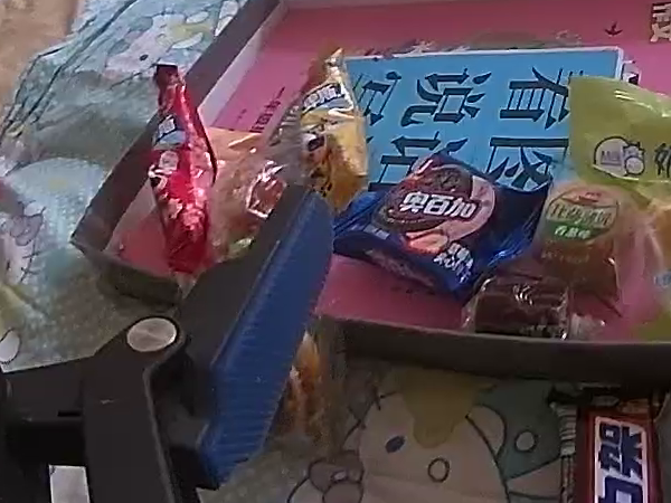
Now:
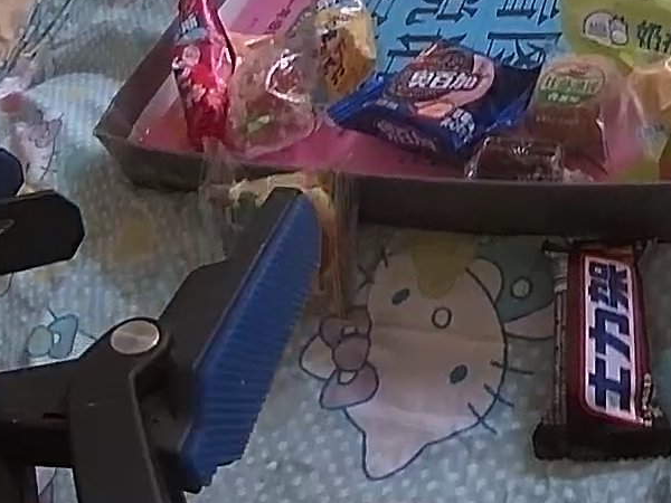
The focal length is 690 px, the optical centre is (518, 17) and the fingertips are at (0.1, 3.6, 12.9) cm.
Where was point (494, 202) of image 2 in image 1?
[495, 353]
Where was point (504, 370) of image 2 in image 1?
out of view
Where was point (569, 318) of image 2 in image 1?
[577, 486]
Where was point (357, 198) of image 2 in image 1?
[342, 342]
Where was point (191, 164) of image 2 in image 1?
[169, 285]
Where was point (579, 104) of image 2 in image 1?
[590, 240]
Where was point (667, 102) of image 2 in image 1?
out of view
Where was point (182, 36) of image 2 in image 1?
[160, 139]
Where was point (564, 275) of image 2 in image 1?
[572, 437]
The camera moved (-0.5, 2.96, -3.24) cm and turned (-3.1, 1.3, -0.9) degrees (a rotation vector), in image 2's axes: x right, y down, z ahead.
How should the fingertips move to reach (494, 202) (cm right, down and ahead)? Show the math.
Match in image 1: (495, 353)
Lens distortion: too large to triangulate
Estimated depth ≈ 23.5 cm
Right of the camera ≈ -0.8 cm
Down from the camera ≈ 6.5 cm
Offset = (right, down, depth) − fingertips = (-0.8, 6.5, 23.5) − (0.1, 3.6, 12.9) = (-0.9, 2.9, 10.6) cm
Would the fingertips close on that exact spot? no
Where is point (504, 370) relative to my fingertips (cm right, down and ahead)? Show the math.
Match in image 1: out of view, so can't triangulate
Estimated depth ≈ 20.7 cm
Right of the camera ≈ -0.5 cm
Down from the camera ≈ 11.7 cm
Offset = (right, down, depth) − fingertips = (-0.5, 11.7, 20.7) − (0.1, 3.6, 12.9) = (-0.6, 8.1, 7.8) cm
Would the fingertips close on that exact spot? no
